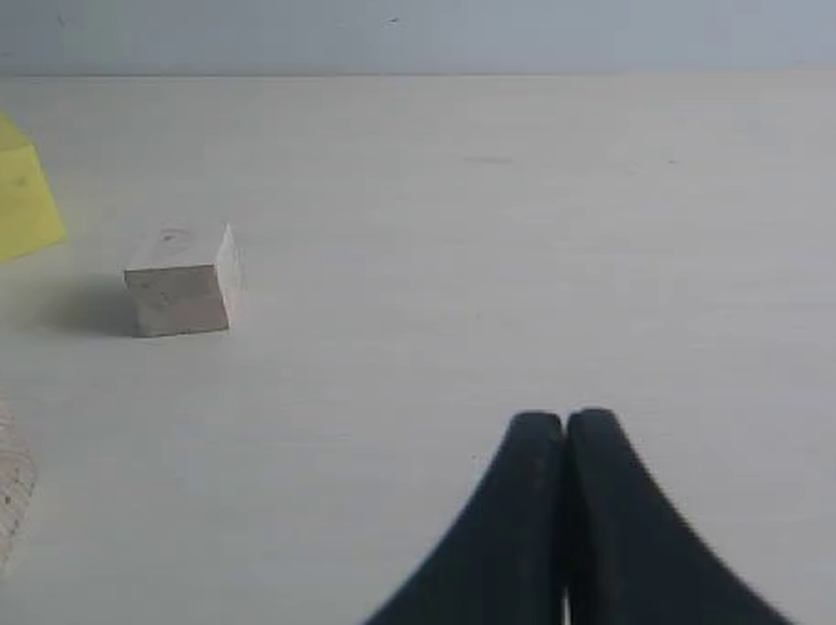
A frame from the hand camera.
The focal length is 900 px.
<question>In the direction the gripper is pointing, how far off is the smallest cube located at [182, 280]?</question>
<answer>285 millimeters.</answer>
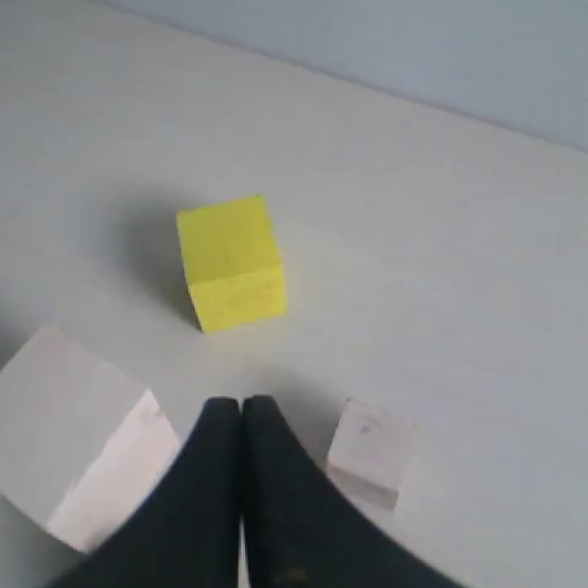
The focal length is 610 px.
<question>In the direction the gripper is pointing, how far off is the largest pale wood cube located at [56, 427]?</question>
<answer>168 millimeters.</answer>
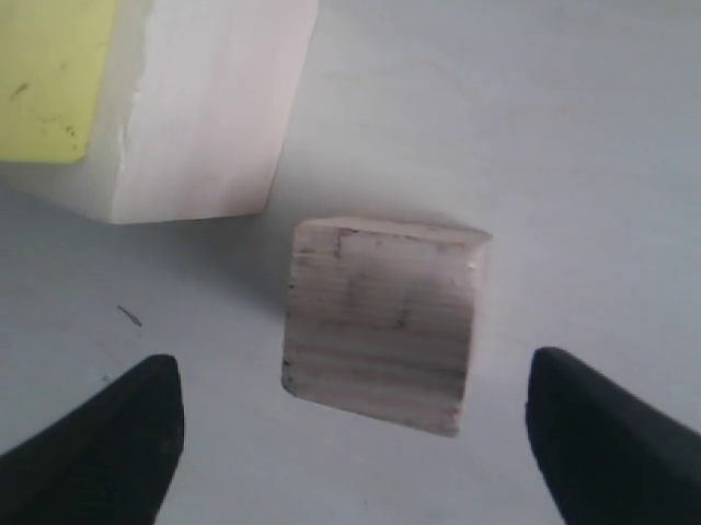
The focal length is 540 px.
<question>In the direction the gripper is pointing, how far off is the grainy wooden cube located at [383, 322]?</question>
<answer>25 millimeters.</answer>
